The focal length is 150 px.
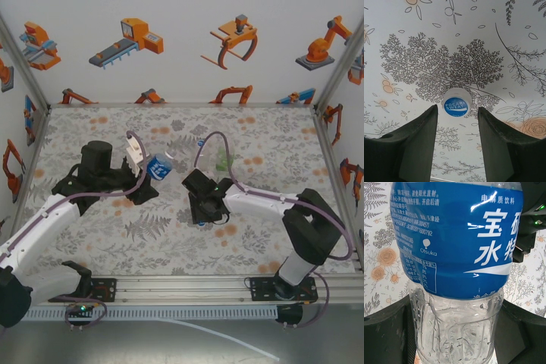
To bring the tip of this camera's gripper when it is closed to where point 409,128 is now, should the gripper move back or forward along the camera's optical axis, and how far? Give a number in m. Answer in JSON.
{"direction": "back", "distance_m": 0.060}

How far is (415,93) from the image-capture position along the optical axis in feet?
0.550

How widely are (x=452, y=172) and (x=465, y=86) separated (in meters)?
0.161

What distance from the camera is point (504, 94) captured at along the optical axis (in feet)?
0.507

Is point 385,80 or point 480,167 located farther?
point 480,167

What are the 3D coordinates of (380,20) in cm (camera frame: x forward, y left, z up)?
(13.2, 6.5, 6.3)

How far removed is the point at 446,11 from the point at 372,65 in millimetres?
95

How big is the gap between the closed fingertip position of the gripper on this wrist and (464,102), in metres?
0.010

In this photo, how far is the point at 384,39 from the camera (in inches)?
5.52

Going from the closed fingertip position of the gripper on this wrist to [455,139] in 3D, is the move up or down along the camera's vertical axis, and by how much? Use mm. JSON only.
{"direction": "down", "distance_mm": 45}

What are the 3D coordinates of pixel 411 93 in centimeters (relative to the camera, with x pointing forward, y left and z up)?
(16.8, 4.9, -0.3)

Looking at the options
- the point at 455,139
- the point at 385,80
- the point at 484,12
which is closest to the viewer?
the point at 484,12

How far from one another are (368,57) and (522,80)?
155 millimetres

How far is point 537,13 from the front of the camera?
114 mm

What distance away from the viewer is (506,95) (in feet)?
0.508

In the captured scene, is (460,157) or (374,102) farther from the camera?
(460,157)

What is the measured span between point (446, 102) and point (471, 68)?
0.138 ft

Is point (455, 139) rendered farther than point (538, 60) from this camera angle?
Yes

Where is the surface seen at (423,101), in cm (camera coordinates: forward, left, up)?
(17.3, 3.7, -1.2)

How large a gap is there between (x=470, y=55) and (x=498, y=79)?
0.121 ft

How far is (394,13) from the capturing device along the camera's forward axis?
0.418 ft

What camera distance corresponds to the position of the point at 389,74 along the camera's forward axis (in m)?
0.160

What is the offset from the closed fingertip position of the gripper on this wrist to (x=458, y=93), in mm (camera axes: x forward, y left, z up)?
(1, 0, 16)

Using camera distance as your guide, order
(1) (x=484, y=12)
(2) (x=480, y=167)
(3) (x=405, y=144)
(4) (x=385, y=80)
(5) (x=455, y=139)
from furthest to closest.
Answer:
(2) (x=480, y=167) → (5) (x=455, y=139) → (4) (x=385, y=80) → (1) (x=484, y=12) → (3) (x=405, y=144)

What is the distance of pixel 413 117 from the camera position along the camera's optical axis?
188 millimetres

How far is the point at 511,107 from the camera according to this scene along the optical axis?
0.162m
